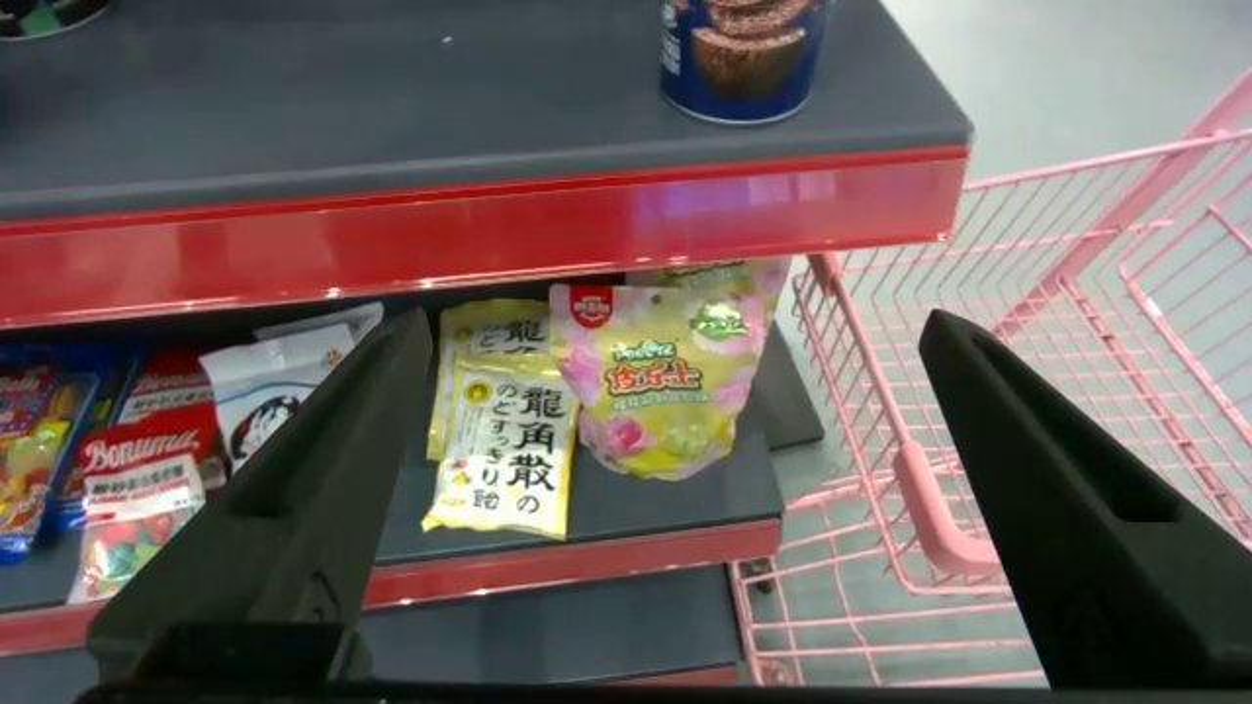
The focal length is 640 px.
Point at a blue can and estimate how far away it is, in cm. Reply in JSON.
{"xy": [744, 47], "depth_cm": 23.3}
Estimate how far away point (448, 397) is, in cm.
64.5
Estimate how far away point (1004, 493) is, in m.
0.099
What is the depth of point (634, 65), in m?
0.287
